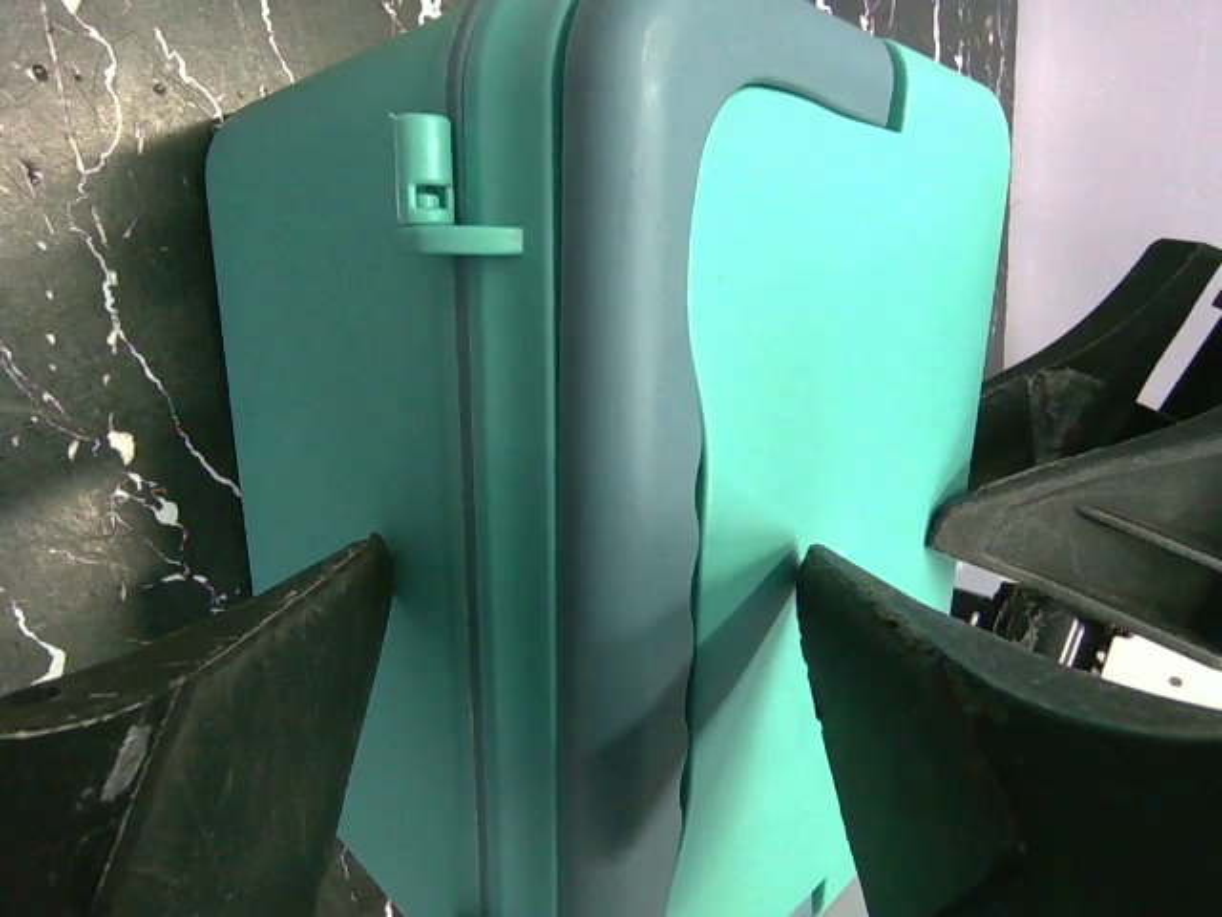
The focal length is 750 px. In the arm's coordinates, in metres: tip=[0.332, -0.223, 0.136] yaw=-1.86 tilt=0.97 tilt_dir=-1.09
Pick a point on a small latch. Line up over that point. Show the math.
Small latch: at (430, 230)
Spot straight below the gripper: (588, 558)
Offset right in the picture ≈ -0.036 m
Offset up in the picture ≈ 0.061 m
Picture right, in the arm's axes = (cos(yaw), sin(yaw)) = (cos(-1.86), sin(-1.86)) = (-0.285, -0.958)
Picture up, in the arm's axes = (-sin(yaw), cos(yaw)) = (0.958, -0.285)
Move = offset right × picture right + offset up × picture up = -0.036 × (-0.285, -0.958) + 0.061 × (0.958, -0.285) = (0.069, 0.017) m
Goal = tip + move = (0.332, -0.223) + (0.069, 0.017) = (0.401, -0.206) m
Distance to move = √(0.069² + 0.017²) = 0.071 m
Lined up before moving (within 0.02 m)? 0.071 ≥ 0.02, so no
